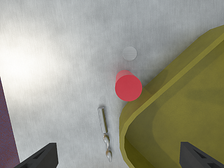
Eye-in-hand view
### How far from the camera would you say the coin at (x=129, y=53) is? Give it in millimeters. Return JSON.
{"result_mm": 231}

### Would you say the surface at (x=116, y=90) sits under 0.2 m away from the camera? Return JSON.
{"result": true}

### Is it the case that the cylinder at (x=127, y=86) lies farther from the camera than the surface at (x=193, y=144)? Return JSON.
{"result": false}

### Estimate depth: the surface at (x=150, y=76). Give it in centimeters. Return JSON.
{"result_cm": 23.8}

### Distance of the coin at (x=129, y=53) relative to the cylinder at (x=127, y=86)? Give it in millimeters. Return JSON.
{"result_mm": 95}

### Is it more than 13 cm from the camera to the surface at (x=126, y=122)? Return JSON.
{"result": true}

